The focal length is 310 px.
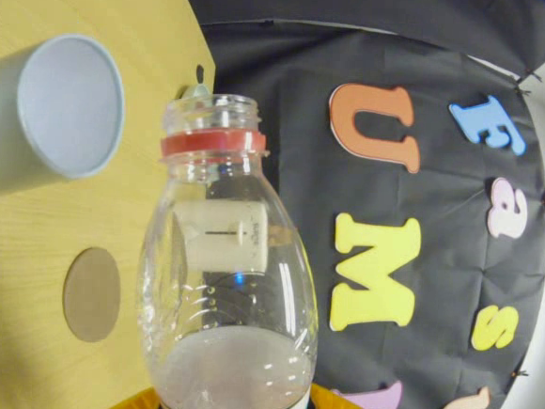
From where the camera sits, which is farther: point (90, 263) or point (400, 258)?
point (400, 258)

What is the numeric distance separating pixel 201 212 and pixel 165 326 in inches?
1.59

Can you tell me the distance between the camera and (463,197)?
36.40 inches

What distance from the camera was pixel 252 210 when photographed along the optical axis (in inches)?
3.45

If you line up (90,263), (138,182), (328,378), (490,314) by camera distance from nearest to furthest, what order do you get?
(90,263)
(138,182)
(328,378)
(490,314)

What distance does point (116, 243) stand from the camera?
0.352 meters

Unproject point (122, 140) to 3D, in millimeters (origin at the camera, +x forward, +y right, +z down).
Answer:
(377, -196, -109)

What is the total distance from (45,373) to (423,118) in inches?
46.30

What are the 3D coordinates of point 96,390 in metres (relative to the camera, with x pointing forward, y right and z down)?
(0.243, -0.199, 0.232)

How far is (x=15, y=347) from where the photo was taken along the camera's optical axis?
152mm

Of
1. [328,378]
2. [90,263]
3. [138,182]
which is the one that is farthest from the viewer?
[328,378]

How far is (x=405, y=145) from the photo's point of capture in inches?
36.03

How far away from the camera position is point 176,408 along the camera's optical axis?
3.00 inches

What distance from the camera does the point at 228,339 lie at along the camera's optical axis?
0.077m

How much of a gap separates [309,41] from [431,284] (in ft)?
3.252

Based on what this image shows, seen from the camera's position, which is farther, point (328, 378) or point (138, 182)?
point (328, 378)

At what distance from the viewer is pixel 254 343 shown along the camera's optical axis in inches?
3.09

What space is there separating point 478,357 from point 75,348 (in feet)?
4.175

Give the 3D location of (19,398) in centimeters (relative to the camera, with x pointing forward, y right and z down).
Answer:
(13.2, -20.2, 16.4)

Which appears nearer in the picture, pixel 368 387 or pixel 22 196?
pixel 22 196

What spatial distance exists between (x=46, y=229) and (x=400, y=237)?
0.870 metres

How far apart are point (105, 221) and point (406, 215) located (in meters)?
0.814

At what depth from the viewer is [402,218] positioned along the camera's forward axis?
2.865ft
